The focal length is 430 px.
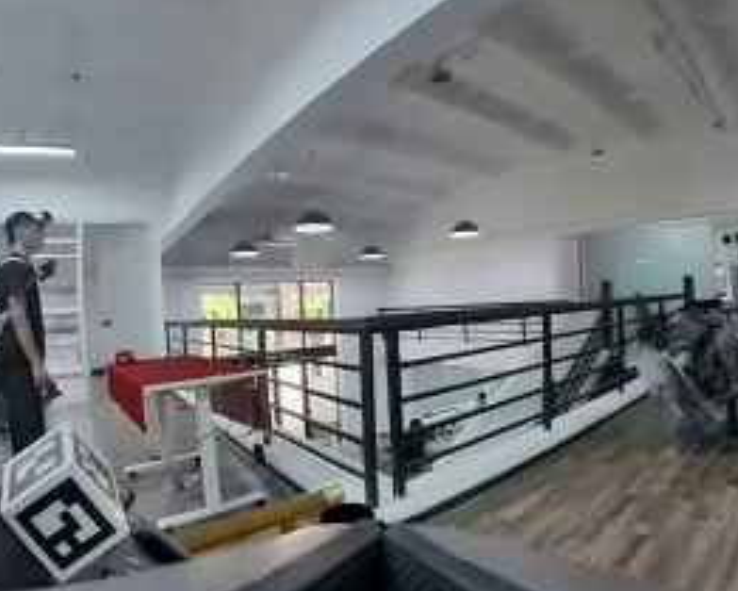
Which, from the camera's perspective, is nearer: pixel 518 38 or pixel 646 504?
pixel 646 504

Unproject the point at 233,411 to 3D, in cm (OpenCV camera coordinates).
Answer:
(-71.7, 60.5, 214.5)

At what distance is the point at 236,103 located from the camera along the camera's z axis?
10.553 ft

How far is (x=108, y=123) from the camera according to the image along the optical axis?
498.1 cm

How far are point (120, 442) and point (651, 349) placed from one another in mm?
4197

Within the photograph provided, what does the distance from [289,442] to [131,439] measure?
1698mm

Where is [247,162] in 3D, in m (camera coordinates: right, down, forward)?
(-0.896, -0.978, 3.023)

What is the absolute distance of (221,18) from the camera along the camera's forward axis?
3349 mm

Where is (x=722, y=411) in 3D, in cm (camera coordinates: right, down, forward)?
(226.4, 73.4, 217.7)

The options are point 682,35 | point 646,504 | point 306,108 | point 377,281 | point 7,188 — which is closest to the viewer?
point 646,504

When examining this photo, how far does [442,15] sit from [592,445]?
2772mm

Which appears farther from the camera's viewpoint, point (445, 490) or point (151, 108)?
point (151, 108)

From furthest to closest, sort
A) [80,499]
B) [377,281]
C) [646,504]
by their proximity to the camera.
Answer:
[377,281] → [646,504] → [80,499]

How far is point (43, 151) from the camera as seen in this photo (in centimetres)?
366.6

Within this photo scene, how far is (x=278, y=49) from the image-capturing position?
257.0 cm

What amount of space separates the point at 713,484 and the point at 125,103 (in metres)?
6.495

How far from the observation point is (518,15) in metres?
3.252

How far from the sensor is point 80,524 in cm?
23.9

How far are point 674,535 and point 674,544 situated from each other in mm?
76

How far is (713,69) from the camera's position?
340.1 centimetres

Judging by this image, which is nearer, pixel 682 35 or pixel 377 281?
pixel 682 35

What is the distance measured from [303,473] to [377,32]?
7.525ft

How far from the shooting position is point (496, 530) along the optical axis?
1.757m
